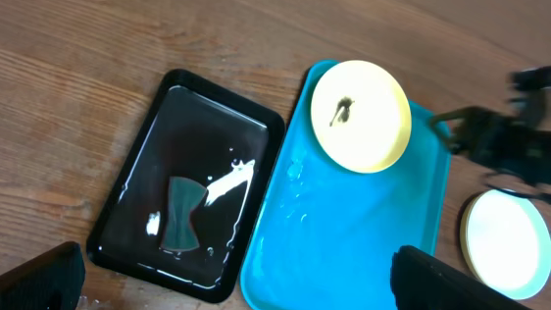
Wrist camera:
Along the image's horizontal axis, which side of the jaws does the black tray at <208, 131> fall on? Answer: left
Does the distance from the fingertips to the blue plate at <340, 216>, in a straight line, come to more than 810mm? Return a boolean. Answer: false
Assess: does a 580mm forward motion of the gripper take the fingertips past the black tray at <208, 131>? Return a boolean. Answer: true
